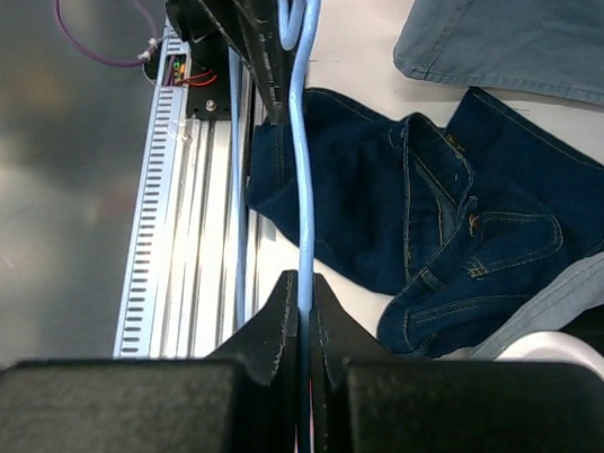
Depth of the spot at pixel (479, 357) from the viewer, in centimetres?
The spot at pixel (479, 357) sits about 39.6 centimetres away.

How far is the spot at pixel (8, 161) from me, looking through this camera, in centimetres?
57.1 centimetres from the camera.

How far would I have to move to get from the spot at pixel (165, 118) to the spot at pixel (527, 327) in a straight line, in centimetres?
approx 48.5 centimetres

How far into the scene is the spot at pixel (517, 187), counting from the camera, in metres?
The spot at pixel (517, 187) sits about 0.486 metres away.

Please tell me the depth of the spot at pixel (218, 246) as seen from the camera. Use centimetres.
About 51.4 centimetres from the camera.

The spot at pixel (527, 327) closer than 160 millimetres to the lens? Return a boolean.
False

